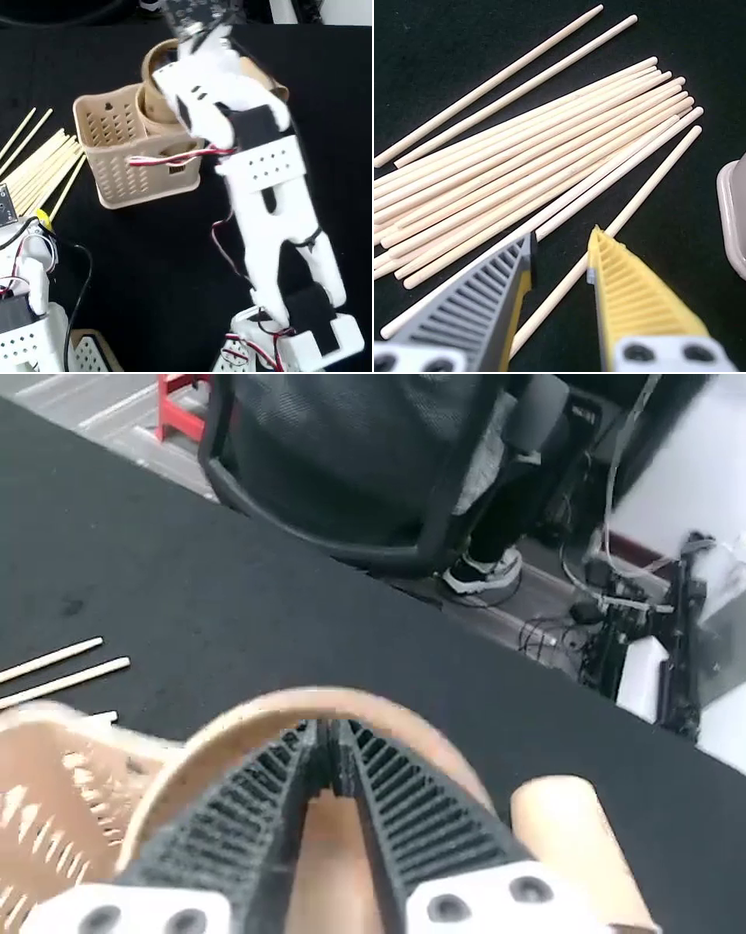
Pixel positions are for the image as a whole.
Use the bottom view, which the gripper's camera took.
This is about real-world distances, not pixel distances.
What is the direct line distance between pixel (367, 479) and pixel (82, 771)?
Answer:
about 680 mm
Next, the distance between pixel (485, 558) and pixel (346, 460).
Answer:
about 661 mm
How far does pixel (367, 479) lie from the point of view of this shot?
Answer:
about 811 mm
